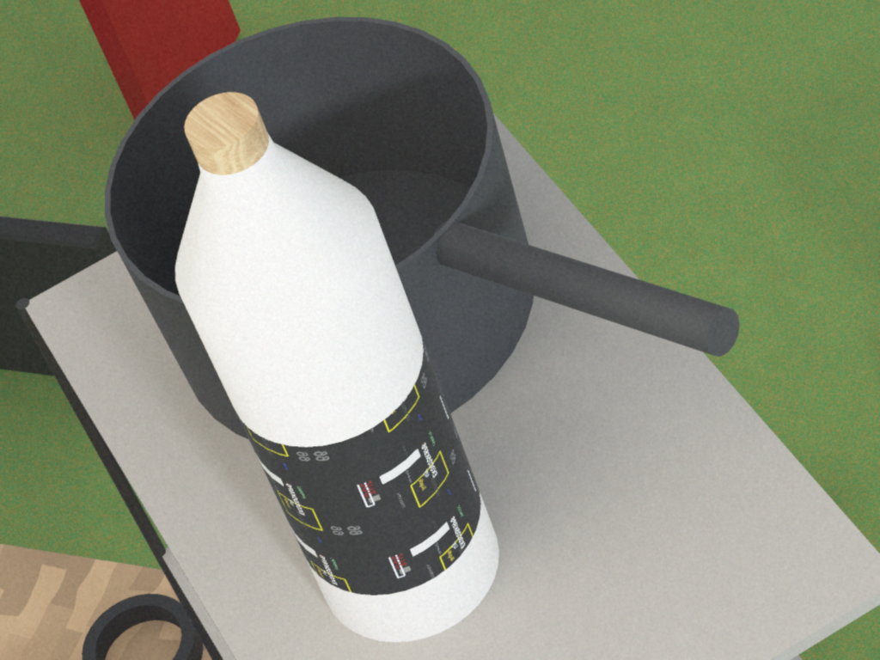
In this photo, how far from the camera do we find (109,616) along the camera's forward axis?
216.2 centimetres

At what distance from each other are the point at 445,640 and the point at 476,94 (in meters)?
0.278

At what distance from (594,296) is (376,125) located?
274 mm

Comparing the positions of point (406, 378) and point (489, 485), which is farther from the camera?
point (489, 485)

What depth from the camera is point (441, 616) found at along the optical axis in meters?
1.191

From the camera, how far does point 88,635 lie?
2154 millimetres

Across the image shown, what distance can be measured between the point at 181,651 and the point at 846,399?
1256mm

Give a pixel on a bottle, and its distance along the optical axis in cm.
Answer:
(331, 380), 105.5 cm

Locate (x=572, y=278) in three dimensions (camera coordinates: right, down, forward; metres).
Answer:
(0.060, -0.023, 1.146)

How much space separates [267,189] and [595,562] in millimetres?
293

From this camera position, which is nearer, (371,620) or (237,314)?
(237,314)

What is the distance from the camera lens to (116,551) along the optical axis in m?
3.251

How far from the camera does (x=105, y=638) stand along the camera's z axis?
2.162 metres

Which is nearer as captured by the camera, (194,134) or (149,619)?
(194,134)

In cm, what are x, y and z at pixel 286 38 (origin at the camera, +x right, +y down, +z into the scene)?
(-8.0, -15.3, 132.8)

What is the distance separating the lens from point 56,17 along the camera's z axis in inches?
156.03

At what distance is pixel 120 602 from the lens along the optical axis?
216.9cm

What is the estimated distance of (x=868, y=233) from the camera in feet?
10.819
